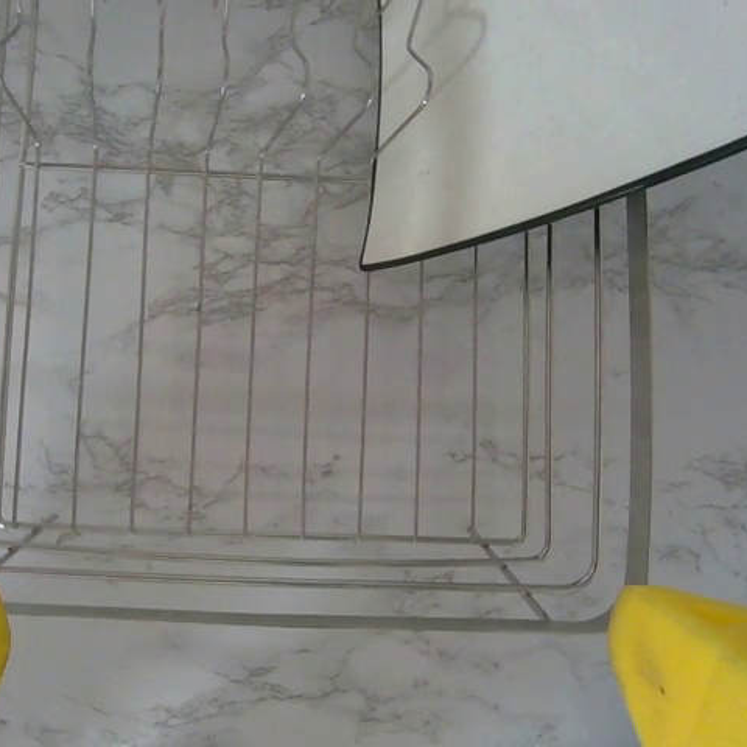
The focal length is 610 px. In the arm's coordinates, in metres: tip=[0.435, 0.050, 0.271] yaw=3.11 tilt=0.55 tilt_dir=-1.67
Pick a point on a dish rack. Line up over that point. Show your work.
Dish rack: pixel (259, 537)
Where the gripper would land: (291, 495)
Offset right in the image ≈ -0.018 m
Offset up in the image ≈ -0.024 m
Image right, in the arm's axes = (cos(yaw), sin(yaw)) = (cos(3.11), sin(3.11)) = (-1.000, 0.032)
Image up, in the arm's axes = (-sin(yaw), cos(yaw)) = (-0.032, -1.000)
Move = offset right × image right + offset up × image up = -0.018 × (-1.000, 0.032) + (-0.024) × (-0.032, -1.000) = (0.019, 0.023) m
Target = tip + move = (0.435, 0.050) + (0.019, 0.023) = (0.454, 0.073) m
Length of the move = √(0.019² + 0.023²) = 0.030 m
Already lined up (within 0.02 m)? 0.030 ≥ 0.02, so no
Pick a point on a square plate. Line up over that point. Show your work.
Square plate: pixel (554, 125)
Where the gripper would land: (291, 495)
Offset right in the image ≈ 0.097 m
Offset up in the image ≈ 0.148 m
Image right, in the arm's axes = (cos(yaw), sin(yaw)) = (cos(3.11), sin(3.11)) = (-1.000, 0.032)
Image up, in the arm's axes = (-sin(yaw), cos(yaw)) = (-0.032, -1.000)
Move = offset right × image right + offset up × image up = 0.097 × (-1.000, 0.032) + 0.148 × (-0.032, -1.000) = (-0.102, -0.145) m
Target = tip + move = (0.435, 0.050) + (-0.102, -0.145) = (0.333, -0.095) m
Length of the move = √((-0.102)² + (-0.145)²) = 0.177 m
Already lined up (within 0.02 m)? 0.177 ≥ 0.02, so no
